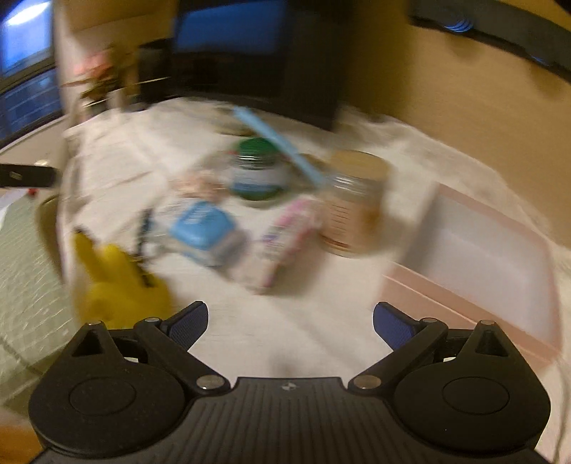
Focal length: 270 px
Input: In a horizontally flipped copy of this image, which side of the beige-lidded jar at pixel <353, 190> would the green-lidded jar at pixel <260, 171> be on, left or right?
Output: right
Input: If the robot turns its camera a little to the right, does the box at pixel <470, 265> move toward the middle of the view?
Output: yes
Input: In a horizontally flipped copy of this photo, which side would the beige-lidded jar at pixel <353, 190> be on compared with the green-lidded jar at pixel <260, 171>, right or left?
Output: left
